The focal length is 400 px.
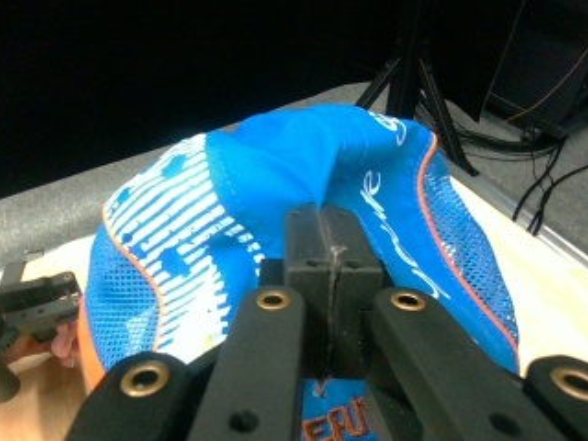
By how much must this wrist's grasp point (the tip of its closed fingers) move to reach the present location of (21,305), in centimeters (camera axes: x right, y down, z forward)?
(-19.6, 5.4, 15.8)

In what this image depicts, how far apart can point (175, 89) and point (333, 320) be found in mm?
1312

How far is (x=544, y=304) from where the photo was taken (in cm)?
39.2

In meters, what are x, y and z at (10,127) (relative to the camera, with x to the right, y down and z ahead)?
(-0.790, -0.258, 1.069)

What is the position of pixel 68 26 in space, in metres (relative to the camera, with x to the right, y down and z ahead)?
(-0.576, -0.496, 0.989)

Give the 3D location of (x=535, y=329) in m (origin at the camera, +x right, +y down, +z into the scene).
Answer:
(0.221, 0.100, 0.374)

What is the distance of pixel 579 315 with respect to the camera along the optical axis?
15.09 inches

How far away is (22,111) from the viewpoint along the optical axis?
3.477 feet

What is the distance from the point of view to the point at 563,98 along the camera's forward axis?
128.8cm

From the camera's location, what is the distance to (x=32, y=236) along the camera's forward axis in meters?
1.266

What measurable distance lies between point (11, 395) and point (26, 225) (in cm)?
116.5

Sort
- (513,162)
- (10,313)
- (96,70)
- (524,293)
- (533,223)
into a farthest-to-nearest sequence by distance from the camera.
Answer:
(513,162), (533,223), (96,70), (524,293), (10,313)

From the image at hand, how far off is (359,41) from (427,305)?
63.92 inches

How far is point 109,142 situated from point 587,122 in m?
1.661

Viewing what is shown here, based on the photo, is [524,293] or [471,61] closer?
[524,293]

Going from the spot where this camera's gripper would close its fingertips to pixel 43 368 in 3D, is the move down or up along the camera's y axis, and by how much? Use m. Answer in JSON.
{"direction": "down", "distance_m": 0.129}

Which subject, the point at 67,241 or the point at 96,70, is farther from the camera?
the point at 67,241

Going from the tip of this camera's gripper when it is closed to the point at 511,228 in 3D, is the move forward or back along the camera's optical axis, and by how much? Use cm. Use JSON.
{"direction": "forward", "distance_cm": 34.4}

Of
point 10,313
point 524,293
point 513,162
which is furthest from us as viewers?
point 513,162

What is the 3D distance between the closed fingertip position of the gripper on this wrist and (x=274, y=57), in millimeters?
1390

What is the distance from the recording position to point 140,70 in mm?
1159

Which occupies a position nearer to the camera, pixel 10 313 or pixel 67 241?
pixel 10 313

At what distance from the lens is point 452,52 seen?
1359 mm

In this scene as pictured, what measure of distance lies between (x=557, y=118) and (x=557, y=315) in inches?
48.22

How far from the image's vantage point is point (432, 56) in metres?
1.424

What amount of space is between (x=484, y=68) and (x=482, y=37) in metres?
0.101

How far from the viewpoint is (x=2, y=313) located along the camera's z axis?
265mm
